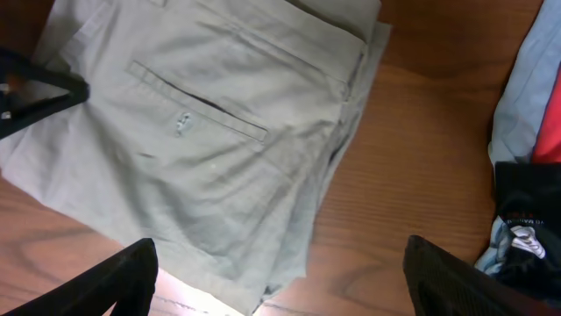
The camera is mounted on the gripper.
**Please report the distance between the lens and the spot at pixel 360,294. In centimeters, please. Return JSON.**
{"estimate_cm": 29.3}

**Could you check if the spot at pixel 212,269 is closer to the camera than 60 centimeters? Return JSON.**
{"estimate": true}

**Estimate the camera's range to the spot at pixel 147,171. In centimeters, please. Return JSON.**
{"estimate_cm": 27.4}

